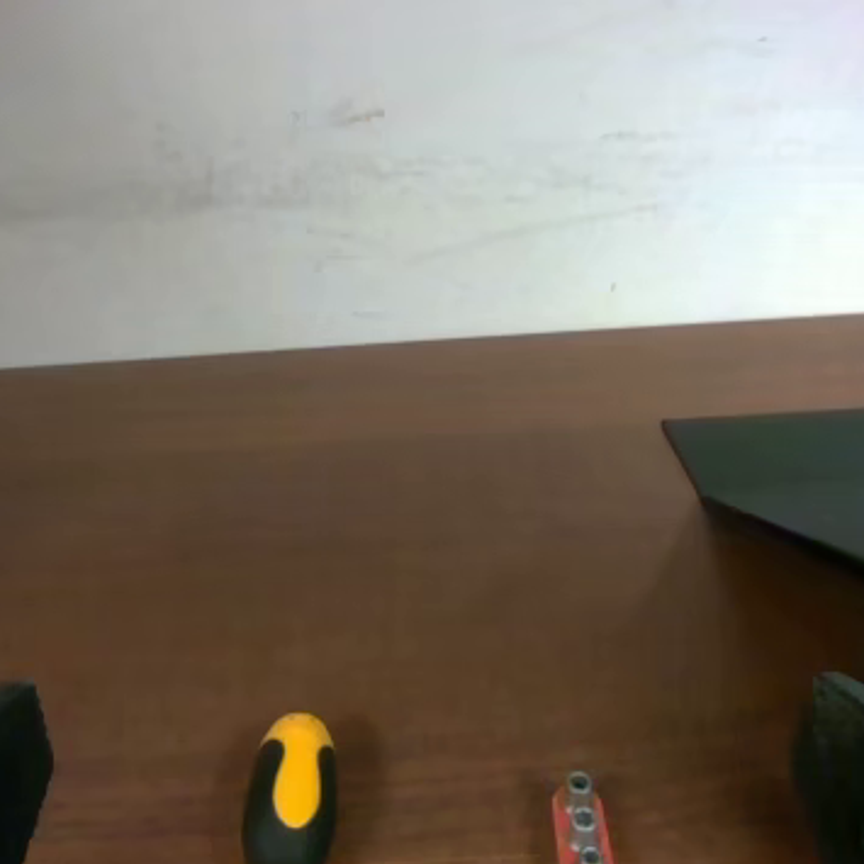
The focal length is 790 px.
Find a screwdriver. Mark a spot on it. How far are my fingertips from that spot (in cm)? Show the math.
Where the fingertips would meet: pixel (417, 720), depth ≈ 9.5 cm
Screwdriver: pixel (290, 801), depth ≈ 24.4 cm
Ahead = object depth - fingertip depth = 24.4 - 9.5 = 14.9 cm
Right of the fingertips ≈ -4.1 cm
Down from the fingertips ≈ 7.8 cm
Straight-line distance = sqrt(ahead^2 + right^2 + down^2) = sqrt(14.9^2 + (-4.1)^2 + 7.8^2) = 17.3 cm
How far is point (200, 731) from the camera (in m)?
0.31
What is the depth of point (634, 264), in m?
0.60
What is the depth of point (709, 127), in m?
0.55
